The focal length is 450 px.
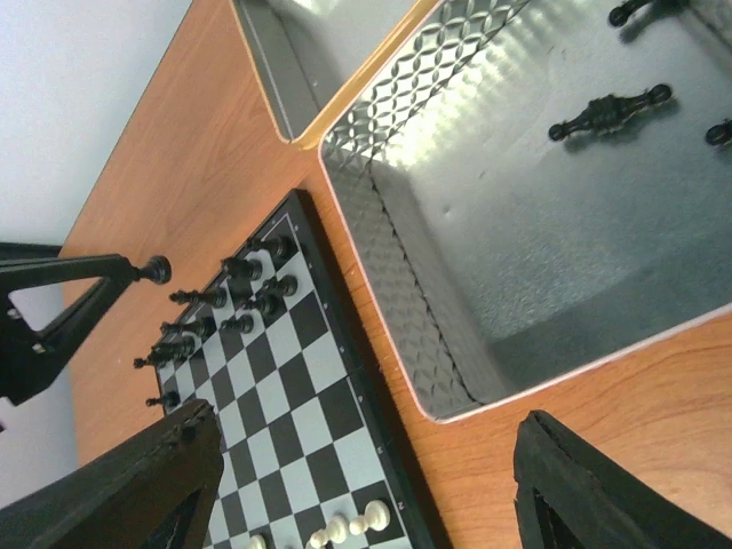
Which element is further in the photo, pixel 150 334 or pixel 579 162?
pixel 150 334

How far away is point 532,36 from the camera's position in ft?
0.73

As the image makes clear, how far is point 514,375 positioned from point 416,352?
0.163 ft

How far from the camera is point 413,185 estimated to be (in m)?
0.27

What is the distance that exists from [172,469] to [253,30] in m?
0.32

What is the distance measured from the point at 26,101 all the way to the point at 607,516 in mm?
727

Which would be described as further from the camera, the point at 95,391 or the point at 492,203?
the point at 95,391

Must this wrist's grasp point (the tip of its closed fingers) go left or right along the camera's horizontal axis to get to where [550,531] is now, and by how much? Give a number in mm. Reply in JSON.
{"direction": "right", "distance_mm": 31}

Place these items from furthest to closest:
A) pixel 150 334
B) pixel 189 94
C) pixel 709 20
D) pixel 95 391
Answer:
pixel 95 391 → pixel 150 334 → pixel 189 94 → pixel 709 20

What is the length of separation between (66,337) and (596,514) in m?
0.26

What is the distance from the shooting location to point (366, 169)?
286 millimetres

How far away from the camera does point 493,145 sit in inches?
9.30

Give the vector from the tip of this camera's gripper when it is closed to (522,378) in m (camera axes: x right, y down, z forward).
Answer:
(0.076, 0.020, 0.125)

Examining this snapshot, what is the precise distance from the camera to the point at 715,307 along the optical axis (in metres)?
0.17

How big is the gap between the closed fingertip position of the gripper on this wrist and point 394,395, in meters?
0.19

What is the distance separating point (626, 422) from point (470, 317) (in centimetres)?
8.5

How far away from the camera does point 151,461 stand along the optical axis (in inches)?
2.59

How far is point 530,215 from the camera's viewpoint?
0.22m

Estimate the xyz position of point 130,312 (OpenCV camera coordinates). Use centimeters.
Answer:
(-29.9, 5.2, 56.8)

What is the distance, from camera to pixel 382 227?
0.877 ft

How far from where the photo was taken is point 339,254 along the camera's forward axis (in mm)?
314

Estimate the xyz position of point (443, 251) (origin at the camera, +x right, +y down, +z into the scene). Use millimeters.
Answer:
(44, -12, 254)

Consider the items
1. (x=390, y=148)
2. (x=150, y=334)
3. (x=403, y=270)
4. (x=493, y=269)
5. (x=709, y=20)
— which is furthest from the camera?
(x=150, y=334)

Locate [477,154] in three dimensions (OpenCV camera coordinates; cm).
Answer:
(6.1, -6.4, 24.3)

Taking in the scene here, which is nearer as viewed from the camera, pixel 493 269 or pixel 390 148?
pixel 493 269

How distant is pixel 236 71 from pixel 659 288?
0.39 m

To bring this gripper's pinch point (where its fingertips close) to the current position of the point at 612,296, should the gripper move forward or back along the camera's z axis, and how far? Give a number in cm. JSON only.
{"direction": "forward", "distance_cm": 10.0}
